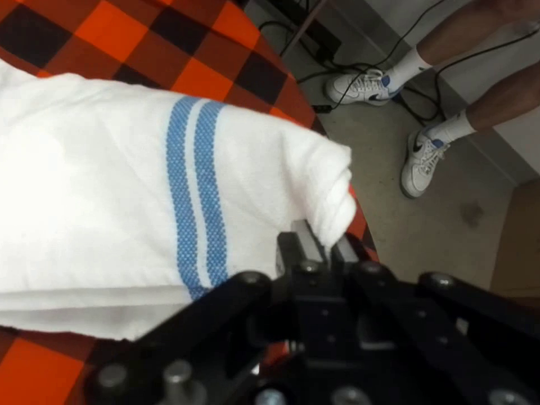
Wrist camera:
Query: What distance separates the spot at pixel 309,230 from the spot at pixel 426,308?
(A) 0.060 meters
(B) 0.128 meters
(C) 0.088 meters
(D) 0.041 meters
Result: (A) 0.060 meters
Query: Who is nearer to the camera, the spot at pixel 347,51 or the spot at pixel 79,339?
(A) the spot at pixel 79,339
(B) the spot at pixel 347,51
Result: (A) the spot at pixel 79,339
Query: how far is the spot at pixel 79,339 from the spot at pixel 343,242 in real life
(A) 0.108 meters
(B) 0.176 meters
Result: (B) 0.176 meters
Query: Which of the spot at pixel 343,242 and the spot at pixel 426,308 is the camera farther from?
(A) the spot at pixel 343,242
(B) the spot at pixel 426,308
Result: (A) the spot at pixel 343,242
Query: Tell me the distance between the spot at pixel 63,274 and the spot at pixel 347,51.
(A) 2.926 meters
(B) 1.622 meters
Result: (B) 1.622 meters
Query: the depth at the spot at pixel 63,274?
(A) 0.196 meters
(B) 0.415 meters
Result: (A) 0.196 meters
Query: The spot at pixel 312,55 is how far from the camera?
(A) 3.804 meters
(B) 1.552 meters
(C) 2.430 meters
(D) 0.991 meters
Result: (B) 1.552 meters
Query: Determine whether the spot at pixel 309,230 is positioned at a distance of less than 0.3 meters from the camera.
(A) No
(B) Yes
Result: (B) Yes
